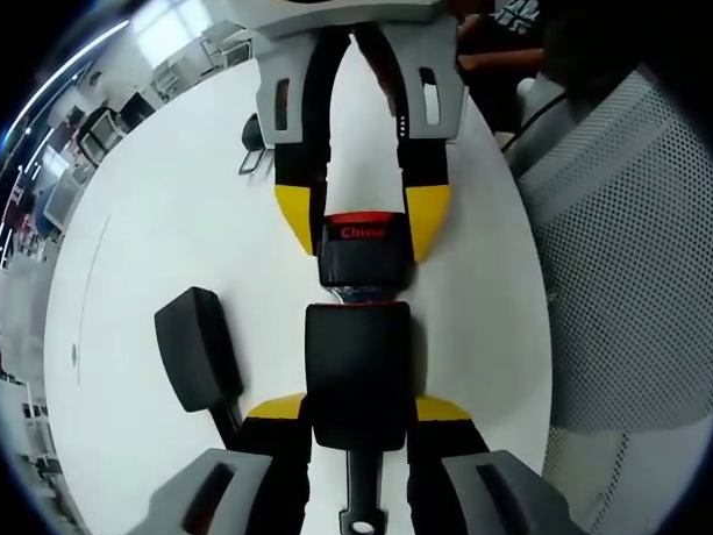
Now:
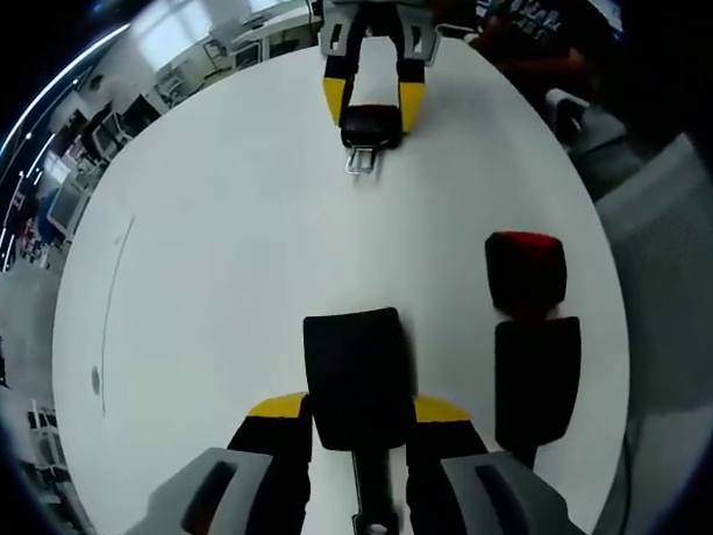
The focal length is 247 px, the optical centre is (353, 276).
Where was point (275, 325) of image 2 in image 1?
[173, 296]
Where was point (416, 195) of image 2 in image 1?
hidden
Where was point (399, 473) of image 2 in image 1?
hidden
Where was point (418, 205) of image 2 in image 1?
hidden
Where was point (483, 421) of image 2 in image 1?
hidden
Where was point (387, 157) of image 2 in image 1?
hidden
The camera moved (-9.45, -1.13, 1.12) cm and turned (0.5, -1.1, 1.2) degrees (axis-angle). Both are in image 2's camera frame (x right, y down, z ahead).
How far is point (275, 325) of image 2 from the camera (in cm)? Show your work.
Same point in image 1: (173, 296)
Lens distortion: too large to triangulate
Estimated depth ≈ 15.6 cm
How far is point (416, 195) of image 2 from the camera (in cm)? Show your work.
Same point in image 1: hidden, so can't triangulate
Estimated depth ≈ 17.1 cm
